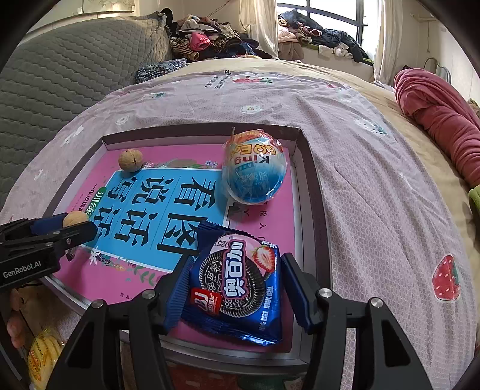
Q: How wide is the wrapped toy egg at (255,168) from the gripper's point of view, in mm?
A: 52 mm
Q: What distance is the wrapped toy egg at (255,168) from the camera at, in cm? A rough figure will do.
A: 13 cm
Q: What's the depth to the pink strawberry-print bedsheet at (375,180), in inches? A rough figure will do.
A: 7 in
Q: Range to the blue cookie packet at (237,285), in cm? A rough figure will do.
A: 9 cm
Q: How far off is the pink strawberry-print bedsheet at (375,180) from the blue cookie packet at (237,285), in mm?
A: 204 mm
